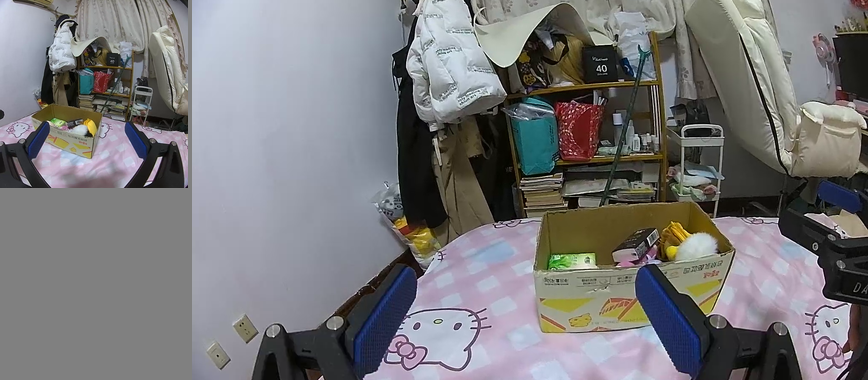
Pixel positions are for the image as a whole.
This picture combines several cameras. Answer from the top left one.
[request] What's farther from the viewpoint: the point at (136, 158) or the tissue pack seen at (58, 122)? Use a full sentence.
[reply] Ranking the point at (136, 158) and the tissue pack seen at (58, 122) by depth, the farther comes out as the tissue pack seen at (58, 122).
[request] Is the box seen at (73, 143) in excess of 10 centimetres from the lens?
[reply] Yes.
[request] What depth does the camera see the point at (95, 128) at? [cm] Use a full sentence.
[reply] From where the picture was taken, the point at (95, 128) is about 29.6 centimetres away.
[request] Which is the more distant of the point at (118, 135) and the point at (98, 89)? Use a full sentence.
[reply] Checking the point at (118, 135) against the point at (98, 89), the farther from the camera turns out to be the point at (98, 89).
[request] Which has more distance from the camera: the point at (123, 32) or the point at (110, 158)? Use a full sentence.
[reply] Checking the point at (110, 158) against the point at (123, 32), the farther from the camera turns out to be the point at (123, 32).
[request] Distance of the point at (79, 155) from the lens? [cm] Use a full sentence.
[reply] Seen from the camera, the point at (79, 155) lies at a depth of 25.2 centimetres.
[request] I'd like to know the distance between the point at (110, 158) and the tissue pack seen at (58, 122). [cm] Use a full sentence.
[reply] The direct distance between the point at (110, 158) and the tissue pack seen at (58, 122) works out to 27.6 centimetres.
